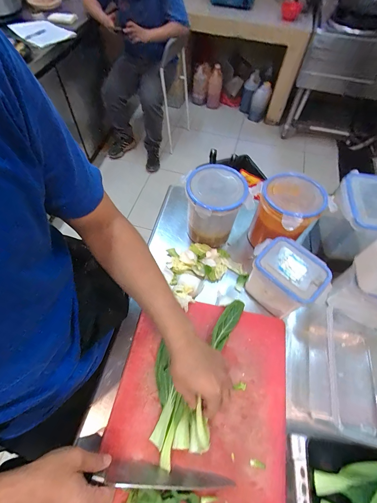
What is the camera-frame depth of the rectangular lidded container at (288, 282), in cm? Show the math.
Opposite edges: (259, 253), (315, 301)
Actual span across the line of sight ≈ 15.1 cm
Span in the image = √((315 - 259)² + (301 - 253)²) = 74 px
Focal length ≈ 240 px
Distance = focal length × actual span / span in the image = 240 × 15.1 / 74 = 49.0 cm
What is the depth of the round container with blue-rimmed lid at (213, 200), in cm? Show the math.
Opposite edges: (216, 163), (216, 248)
Actual span across the line of sight ≈ 19.8 cm
Span in the image = 248 - 163 = 85 px
Distance = focal length × actual span / span in the image = 240 × 19.8 / 85 = 55.9 cm
